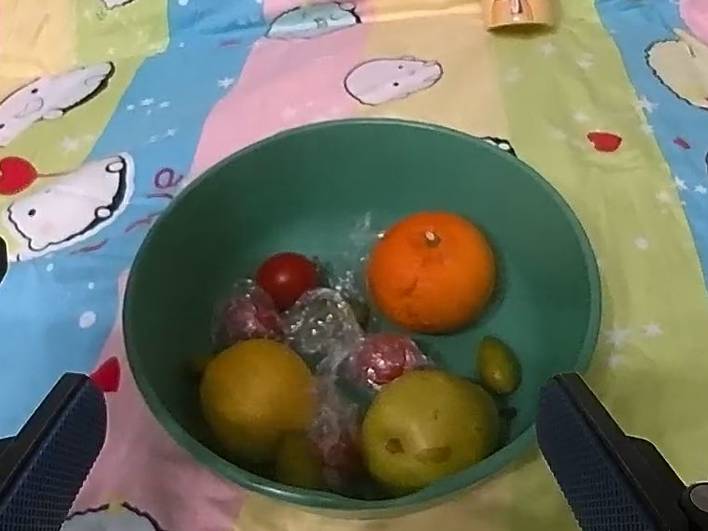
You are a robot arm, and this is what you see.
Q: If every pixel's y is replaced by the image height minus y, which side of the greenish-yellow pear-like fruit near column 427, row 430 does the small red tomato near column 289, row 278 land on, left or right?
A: left
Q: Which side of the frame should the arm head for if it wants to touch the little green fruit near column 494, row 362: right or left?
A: right
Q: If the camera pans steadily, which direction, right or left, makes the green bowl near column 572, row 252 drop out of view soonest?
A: left
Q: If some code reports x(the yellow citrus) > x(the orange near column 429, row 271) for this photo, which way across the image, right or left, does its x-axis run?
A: left
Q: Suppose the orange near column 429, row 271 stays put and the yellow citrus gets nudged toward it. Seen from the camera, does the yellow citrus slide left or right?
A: right
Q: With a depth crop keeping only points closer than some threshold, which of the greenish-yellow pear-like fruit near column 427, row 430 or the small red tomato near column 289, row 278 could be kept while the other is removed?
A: the greenish-yellow pear-like fruit
